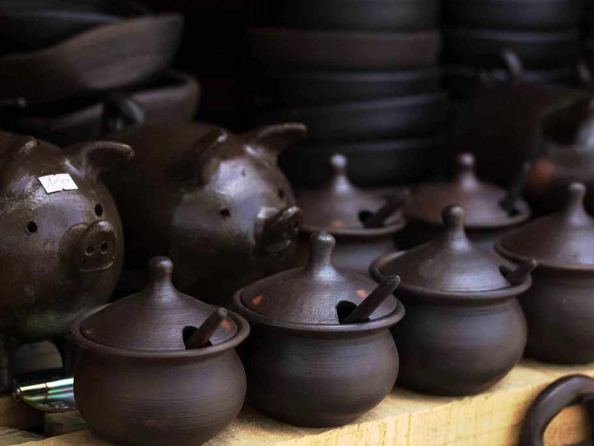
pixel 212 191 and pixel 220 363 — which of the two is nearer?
pixel 220 363

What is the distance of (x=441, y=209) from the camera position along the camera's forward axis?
90.0 inches

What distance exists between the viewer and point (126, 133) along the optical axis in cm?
203

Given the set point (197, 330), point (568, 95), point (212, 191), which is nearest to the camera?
point (197, 330)

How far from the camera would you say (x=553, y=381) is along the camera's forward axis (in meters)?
1.96

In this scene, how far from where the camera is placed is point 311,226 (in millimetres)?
2148

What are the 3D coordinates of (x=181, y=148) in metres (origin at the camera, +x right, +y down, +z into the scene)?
(-0.24, -0.15, 1.92)

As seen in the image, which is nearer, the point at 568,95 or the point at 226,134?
the point at 226,134

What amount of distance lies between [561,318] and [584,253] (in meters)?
0.15

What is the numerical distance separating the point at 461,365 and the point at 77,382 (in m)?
0.72

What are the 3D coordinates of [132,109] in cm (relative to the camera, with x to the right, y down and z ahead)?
(-39, -27, 223)

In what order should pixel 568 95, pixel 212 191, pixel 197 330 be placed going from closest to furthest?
1. pixel 197 330
2. pixel 212 191
3. pixel 568 95

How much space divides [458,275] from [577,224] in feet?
1.30

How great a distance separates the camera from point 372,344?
1.64 metres

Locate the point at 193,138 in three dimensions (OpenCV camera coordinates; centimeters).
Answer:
(-22, -18, 196)

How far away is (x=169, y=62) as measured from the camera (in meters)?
2.53

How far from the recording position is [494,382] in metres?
1.86

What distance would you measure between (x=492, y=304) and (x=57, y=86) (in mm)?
1198

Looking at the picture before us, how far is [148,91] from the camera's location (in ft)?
8.13

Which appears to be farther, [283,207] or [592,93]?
[592,93]

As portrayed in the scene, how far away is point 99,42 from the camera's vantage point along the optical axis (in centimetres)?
230

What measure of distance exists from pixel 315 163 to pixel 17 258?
3.90 ft

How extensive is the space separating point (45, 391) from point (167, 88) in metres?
0.98
